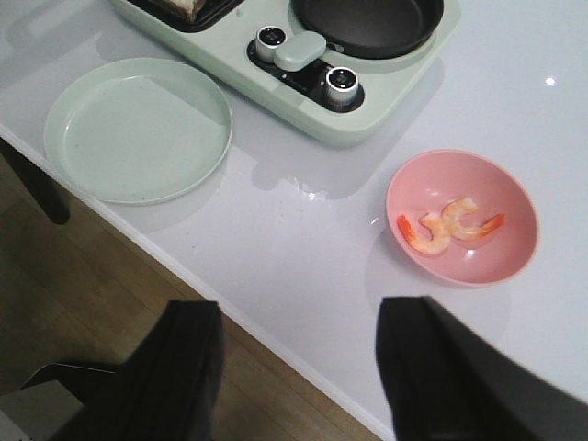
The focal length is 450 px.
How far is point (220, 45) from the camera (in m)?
0.465
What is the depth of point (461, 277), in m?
0.408
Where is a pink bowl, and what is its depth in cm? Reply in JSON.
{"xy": [511, 253], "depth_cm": 40.2}
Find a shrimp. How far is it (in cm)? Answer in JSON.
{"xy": [450, 223], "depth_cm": 43.6}
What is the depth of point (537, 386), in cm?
7.3
